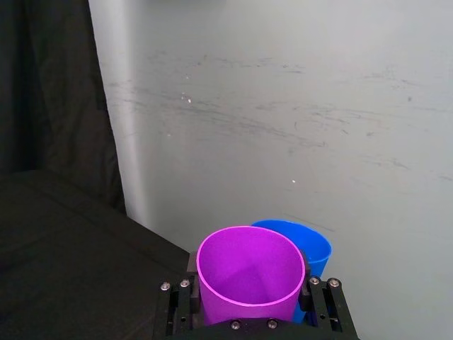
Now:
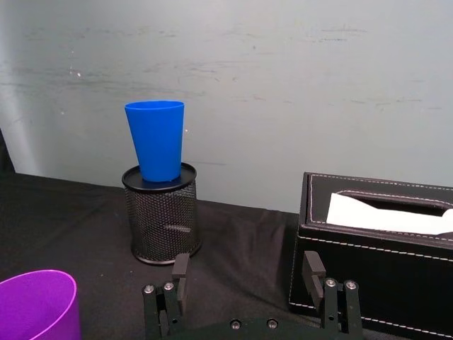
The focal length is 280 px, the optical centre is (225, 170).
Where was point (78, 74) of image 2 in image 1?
[189, 101]
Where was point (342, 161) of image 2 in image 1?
out of view
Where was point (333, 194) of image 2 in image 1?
out of view
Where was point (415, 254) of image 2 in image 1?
out of view
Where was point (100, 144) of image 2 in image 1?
[199, 173]
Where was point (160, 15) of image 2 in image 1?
[286, 47]
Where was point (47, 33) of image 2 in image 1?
[166, 57]
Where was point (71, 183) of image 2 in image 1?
[159, 240]
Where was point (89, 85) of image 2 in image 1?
[197, 113]
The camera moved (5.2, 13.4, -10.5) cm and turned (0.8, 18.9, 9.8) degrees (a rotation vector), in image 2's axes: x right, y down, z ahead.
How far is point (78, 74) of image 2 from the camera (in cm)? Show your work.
Same point in image 1: (189, 101)
Lens distortion: small
Without the rotation = (189, 101) rotated by (-0.8, -18.9, -9.8) degrees = (75, 114)
Disparity in y = 114 − 74 = 40 px
Pixels from centre = 114 − 170 = -56 px
Depth = (focal length × move down − pixels from centre × move ahead) / disparity = (280 × 13.4 − (-56) × (-10.5)) / 40 = (3752 − 588) / 40 = 3164 / 40 = 79.1 cm
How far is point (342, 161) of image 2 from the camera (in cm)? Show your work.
Same point in image 1: out of view, so can't triangulate
Estimated depth ≈ 67.7 cm
